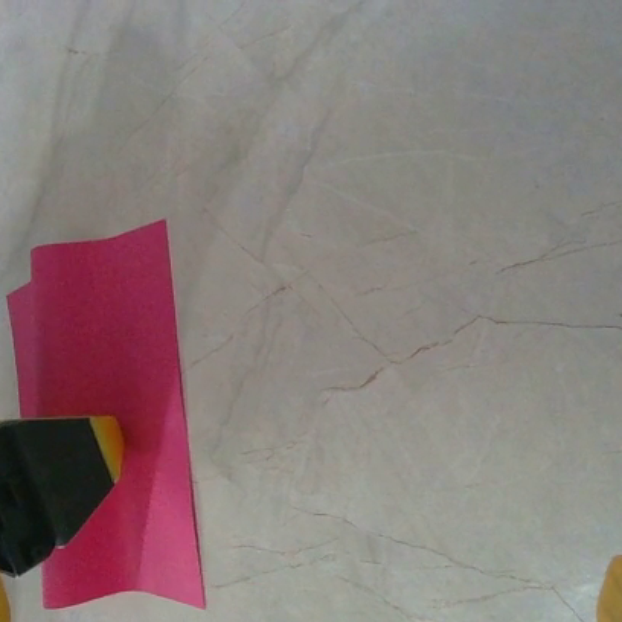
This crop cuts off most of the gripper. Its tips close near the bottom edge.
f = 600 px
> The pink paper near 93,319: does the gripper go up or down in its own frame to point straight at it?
down
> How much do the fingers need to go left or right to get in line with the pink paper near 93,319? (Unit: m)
left by 0.113
